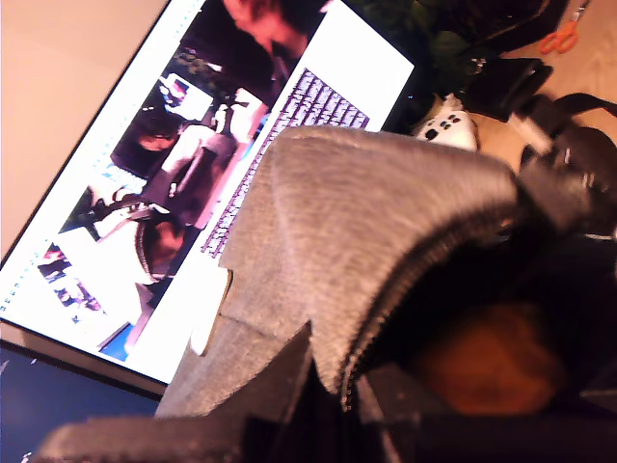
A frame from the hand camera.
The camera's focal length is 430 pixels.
**Which is nearer to the camera, would you say: pixel (116, 325) or pixel (369, 400)?**
Pixel (369, 400).

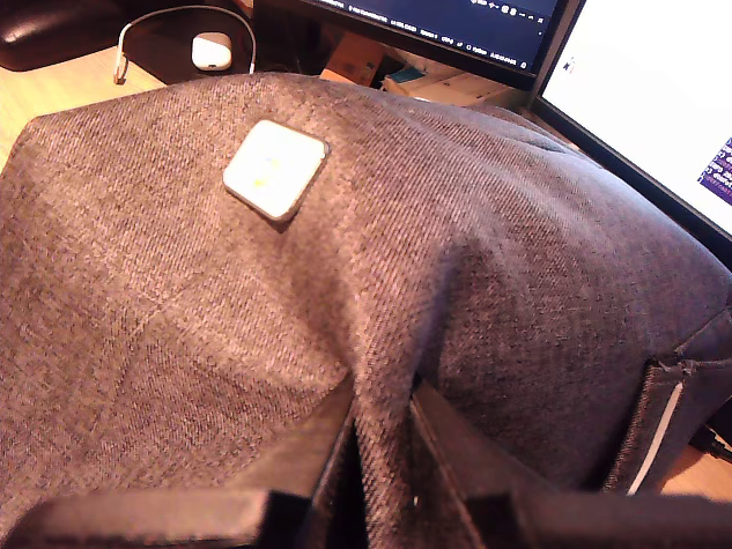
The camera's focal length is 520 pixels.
**Which is nearer to the camera, would you say: pixel (12, 301) or pixel (415, 453)?**
Pixel (415, 453).

